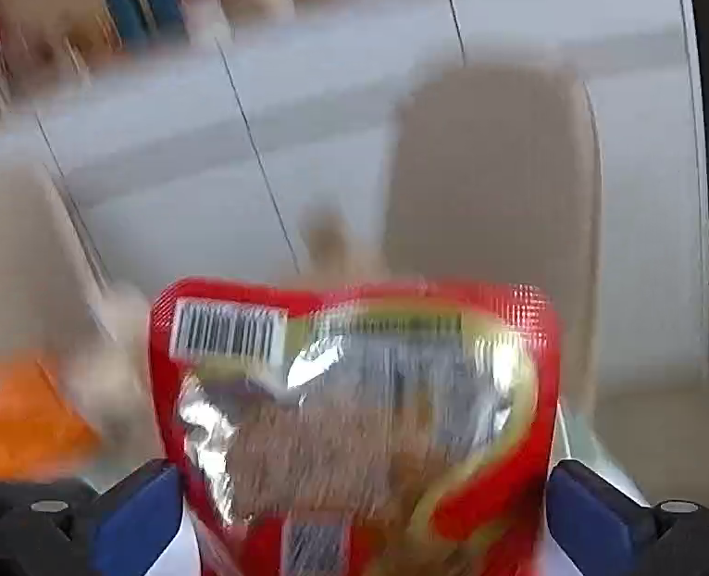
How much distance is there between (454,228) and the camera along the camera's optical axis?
0.858 meters

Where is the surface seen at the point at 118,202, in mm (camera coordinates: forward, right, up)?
(1351, -484, 177)

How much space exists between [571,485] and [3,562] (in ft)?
0.291

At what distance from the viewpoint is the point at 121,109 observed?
125.7 cm

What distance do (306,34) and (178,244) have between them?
1.665ft

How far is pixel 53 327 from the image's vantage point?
48.26 inches

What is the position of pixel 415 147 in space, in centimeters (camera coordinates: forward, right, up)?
(93.3, 8.3, 19.3)

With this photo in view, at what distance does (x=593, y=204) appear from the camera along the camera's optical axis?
73.3 centimetres

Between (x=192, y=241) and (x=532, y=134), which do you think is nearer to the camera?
(x=532, y=134)

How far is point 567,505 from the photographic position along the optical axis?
110 millimetres

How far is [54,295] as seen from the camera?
1212 millimetres

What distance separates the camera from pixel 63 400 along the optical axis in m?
0.550

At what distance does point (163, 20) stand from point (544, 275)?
0.968 meters

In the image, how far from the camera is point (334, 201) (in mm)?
1325

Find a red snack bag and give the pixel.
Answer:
(359,423)

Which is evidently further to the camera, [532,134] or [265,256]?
[265,256]

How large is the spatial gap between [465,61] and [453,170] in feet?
0.518

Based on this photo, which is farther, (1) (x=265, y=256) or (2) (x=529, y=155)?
(1) (x=265, y=256)
